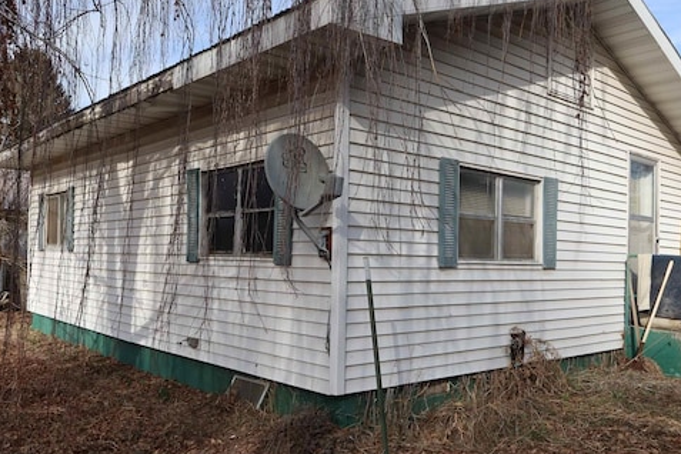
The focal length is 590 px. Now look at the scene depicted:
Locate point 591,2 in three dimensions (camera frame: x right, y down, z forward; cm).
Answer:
(263, -235, 613)

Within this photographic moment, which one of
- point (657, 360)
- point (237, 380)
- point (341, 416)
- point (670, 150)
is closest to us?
point (341, 416)

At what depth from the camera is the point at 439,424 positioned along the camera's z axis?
485cm

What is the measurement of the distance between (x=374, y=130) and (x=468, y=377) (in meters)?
2.47

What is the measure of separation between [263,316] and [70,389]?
2.56 m

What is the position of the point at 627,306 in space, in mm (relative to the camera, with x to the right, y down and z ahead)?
(3645, 1005, 7263)

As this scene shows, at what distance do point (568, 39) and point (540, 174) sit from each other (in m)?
1.39

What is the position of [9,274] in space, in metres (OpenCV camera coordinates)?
(-2.23, 0.33, 4.19)

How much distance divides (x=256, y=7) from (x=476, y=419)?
11.5 feet

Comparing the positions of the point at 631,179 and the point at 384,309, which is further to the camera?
the point at 631,179

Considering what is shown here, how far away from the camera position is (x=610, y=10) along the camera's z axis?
6420 millimetres

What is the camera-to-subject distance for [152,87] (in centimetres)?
498

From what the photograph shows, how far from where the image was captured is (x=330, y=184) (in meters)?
4.54

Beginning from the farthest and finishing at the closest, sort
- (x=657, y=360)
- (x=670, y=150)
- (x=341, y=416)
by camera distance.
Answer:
(x=670, y=150)
(x=657, y=360)
(x=341, y=416)

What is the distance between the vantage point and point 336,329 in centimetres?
457

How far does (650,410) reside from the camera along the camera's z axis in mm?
5330

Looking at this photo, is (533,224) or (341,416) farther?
(533,224)

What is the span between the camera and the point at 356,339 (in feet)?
15.3

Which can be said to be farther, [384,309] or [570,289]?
[570,289]

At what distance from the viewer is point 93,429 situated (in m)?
5.12

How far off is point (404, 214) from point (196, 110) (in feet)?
8.56

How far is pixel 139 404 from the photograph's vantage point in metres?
5.95

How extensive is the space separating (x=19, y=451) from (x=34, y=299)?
22.4 ft
